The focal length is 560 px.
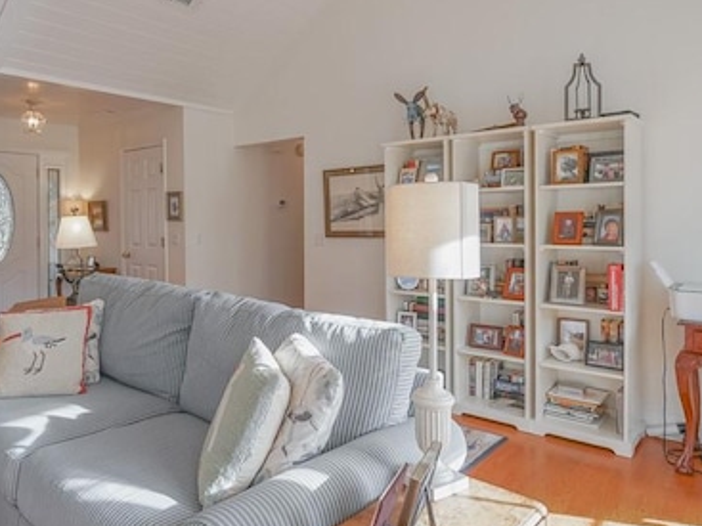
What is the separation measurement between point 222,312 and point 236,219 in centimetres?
356

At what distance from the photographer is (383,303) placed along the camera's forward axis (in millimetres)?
4626

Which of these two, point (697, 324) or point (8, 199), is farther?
point (8, 199)

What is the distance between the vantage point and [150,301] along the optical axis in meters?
2.45

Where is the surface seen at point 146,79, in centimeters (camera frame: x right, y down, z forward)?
(-172, -155, 444)

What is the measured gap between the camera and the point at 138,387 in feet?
7.72

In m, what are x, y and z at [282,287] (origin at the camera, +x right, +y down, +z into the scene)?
(-0.79, 0.27, 6.19)

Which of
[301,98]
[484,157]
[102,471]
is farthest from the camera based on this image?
[301,98]

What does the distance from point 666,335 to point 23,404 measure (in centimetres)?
342

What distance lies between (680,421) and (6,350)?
3596mm

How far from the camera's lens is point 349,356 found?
177 centimetres

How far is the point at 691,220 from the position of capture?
3.45 m

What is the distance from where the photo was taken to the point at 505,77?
3.94 m

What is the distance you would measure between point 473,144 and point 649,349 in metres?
1.62

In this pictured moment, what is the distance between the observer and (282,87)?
16.7 feet

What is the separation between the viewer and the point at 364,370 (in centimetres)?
174

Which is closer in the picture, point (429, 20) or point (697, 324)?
point (697, 324)

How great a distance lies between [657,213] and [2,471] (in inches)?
139

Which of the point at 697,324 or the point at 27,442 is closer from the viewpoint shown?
the point at 27,442

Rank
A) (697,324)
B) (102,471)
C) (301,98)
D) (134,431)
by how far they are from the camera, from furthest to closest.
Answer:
(301,98) > (697,324) > (134,431) > (102,471)

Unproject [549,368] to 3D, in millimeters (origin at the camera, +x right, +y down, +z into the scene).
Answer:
(1160, 625, 3623)

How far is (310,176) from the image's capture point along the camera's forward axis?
4.92 metres

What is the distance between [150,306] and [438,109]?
8.03 feet
